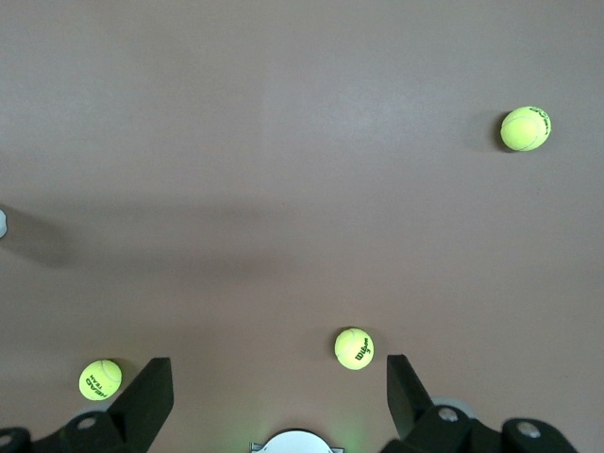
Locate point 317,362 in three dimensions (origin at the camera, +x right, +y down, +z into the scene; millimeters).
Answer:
(25, 254, 685)

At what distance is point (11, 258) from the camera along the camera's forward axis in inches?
25.50

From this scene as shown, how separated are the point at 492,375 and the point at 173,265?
0.63 metres

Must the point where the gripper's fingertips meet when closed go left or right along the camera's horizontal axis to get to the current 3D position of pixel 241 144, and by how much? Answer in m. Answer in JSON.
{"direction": "left", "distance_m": 0.093}

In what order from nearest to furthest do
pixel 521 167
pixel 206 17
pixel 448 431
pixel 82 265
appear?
pixel 448 431 → pixel 206 17 → pixel 521 167 → pixel 82 265

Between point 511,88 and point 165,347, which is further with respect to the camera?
point 165,347

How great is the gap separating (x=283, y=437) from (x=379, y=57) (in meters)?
0.70

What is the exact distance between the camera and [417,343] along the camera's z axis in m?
0.67

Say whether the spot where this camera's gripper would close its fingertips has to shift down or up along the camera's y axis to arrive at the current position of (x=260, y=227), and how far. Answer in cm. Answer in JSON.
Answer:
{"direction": "up", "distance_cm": 6.0}

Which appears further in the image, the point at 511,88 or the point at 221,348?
the point at 221,348

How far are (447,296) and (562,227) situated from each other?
0.23 metres

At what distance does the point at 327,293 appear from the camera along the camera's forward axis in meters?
0.66

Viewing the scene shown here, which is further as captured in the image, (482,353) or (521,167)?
(482,353)

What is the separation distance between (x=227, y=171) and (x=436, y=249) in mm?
383

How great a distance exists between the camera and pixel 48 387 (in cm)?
70.1

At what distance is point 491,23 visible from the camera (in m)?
0.56

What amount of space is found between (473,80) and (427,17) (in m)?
0.12

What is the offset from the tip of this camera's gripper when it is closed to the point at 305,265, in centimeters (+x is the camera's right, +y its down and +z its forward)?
(1.3, 0.7, 48.2)

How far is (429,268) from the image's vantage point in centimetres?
64.4

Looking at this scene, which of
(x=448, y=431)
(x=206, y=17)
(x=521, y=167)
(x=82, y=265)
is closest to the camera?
(x=448, y=431)

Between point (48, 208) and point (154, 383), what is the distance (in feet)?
2.08

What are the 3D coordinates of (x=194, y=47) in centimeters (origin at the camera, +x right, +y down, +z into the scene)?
(-17.2, -28.4, 57.1)

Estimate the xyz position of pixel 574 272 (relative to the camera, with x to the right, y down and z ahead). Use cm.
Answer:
(47.9, 7.9, 64.1)

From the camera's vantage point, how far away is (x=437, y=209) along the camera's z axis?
0.62m

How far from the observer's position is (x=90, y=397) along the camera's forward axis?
0.65 meters

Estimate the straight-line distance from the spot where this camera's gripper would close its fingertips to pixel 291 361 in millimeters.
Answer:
556

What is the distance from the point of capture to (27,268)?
0.65 m
